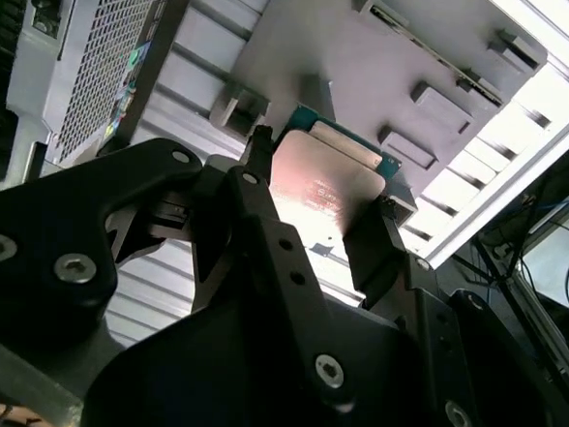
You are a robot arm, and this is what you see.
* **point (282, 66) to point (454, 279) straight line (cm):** 154.0
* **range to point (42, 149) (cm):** 20.9
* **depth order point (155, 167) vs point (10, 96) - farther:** point (10, 96)
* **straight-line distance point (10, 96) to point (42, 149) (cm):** 3.9
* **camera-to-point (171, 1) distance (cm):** 28.7
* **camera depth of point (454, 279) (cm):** 162.1
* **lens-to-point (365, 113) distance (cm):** 34.4
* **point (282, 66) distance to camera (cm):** 32.3
